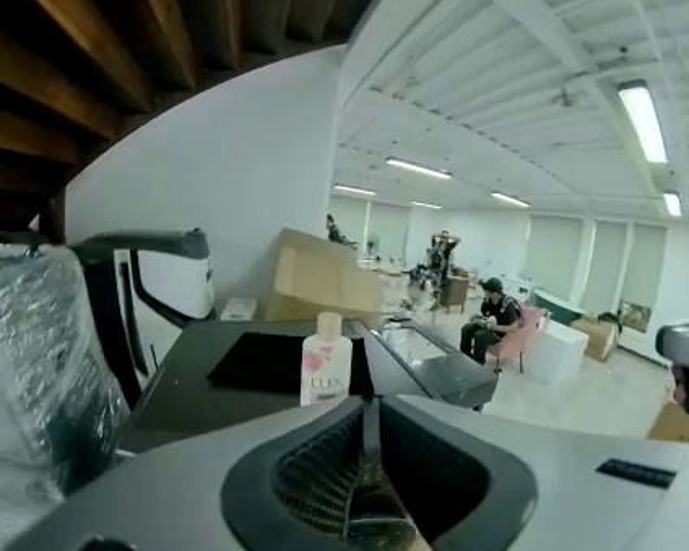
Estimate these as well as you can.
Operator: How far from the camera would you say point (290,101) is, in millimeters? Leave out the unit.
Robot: 1371
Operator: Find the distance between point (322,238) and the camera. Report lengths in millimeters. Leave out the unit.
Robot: 1704
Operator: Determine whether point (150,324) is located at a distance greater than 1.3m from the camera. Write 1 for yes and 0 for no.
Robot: 0
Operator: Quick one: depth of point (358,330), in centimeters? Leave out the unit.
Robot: 78.6
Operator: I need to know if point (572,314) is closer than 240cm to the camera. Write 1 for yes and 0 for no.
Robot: 0
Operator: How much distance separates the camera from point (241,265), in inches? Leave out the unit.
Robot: 60.9
